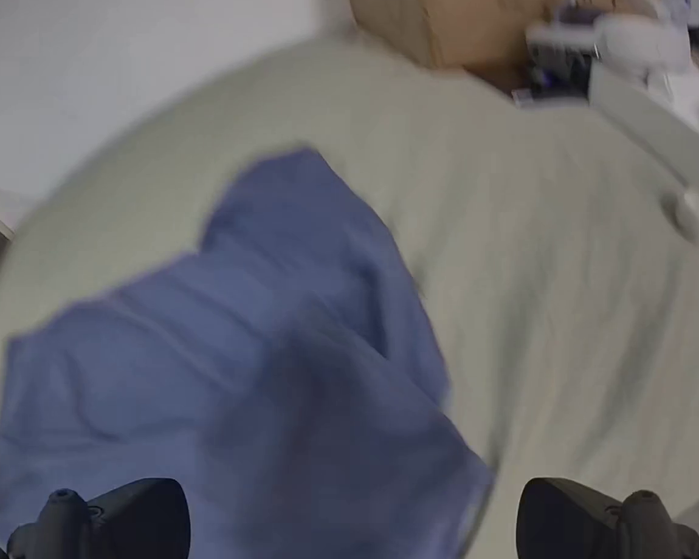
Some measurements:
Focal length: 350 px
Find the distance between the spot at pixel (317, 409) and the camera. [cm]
22.0
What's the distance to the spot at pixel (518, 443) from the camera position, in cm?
17.8
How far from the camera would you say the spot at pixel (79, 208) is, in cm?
63.5
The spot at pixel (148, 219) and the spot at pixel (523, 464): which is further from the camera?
spot at pixel (148, 219)
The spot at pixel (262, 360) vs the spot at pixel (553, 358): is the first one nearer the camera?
No
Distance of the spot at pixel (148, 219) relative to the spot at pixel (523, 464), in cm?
53.2
